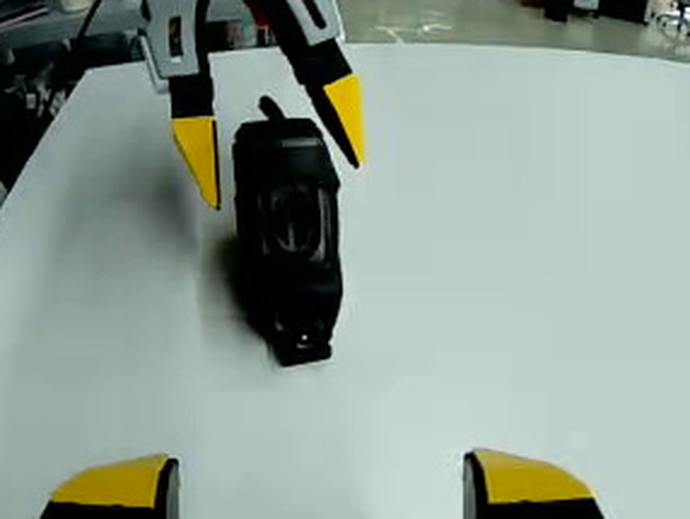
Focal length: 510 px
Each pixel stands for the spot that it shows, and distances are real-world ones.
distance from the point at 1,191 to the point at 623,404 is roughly 43.6 centimeters
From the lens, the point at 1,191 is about 33.1 centimeters away.
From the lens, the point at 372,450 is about 19.8 centimeters away.
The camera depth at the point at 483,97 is 47.2 centimeters.
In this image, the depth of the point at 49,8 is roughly 94.4 centimeters.
